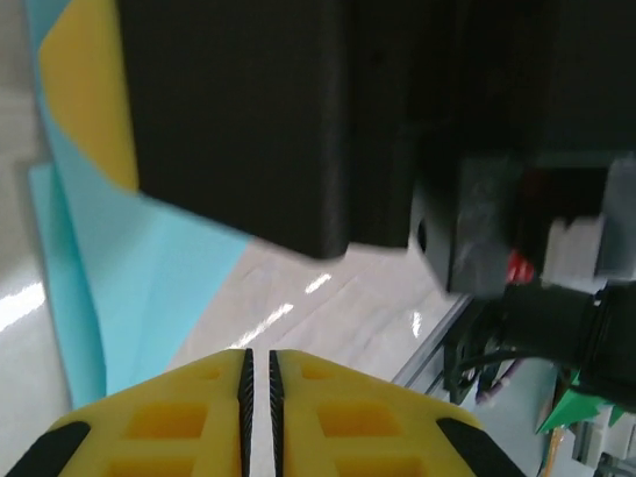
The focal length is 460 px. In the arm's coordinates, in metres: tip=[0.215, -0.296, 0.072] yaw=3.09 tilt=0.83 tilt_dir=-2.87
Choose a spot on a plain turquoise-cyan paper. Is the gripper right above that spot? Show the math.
Plain turquoise-cyan paper: pixel (156, 261)
Spot straight below the gripper: (118, 293)
Offset right in the image ≈ 0.013 m
Offset up in the image ≈ 0.007 m
Image right, in the arm's axes = (cos(yaw), sin(yaw)) = (cos(3.09), sin(3.09)) = (-0.999, 0.052)
Image up, in the arm's axes = (-sin(yaw), cos(yaw)) = (-0.052, -0.999)
Move = offset right × image right + offset up × image up = 0.013 × (-0.999, 0.052) + 0.007 × (-0.052, -0.999) = (-0.013, -0.006) m
New position = tip + move = (0.215, -0.296) + (-0.013, -0.006) = (0.202, -0.302) m
Length of the move = √((-0.013)² + (-0.006)²) = 0.014 m
Lined up (within 0.02 m)? 0.014 < 0.02, so yes
